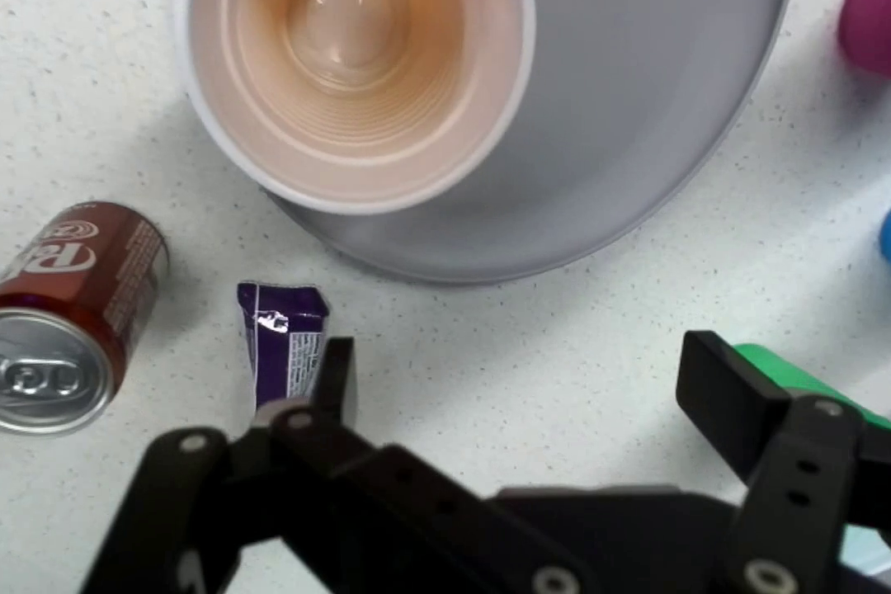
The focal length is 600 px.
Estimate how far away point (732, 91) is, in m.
0.295
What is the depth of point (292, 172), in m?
0.180
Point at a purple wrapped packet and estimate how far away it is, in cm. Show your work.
Position in the image: (284, 326)
Endpoints: (247, 347), (325, 335)
Size in pixels = sqrt((325 - 247)^2 + (347 - 335)^2) = 79 px
Physical size ≈ 4.0 cm
Depth = focal length * physical size / size in pixels = 600 * 4.0 / 79 = 30.4 cm
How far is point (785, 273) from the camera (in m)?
0.369
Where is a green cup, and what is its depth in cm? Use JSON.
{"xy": [787, 371], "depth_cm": 36.1}
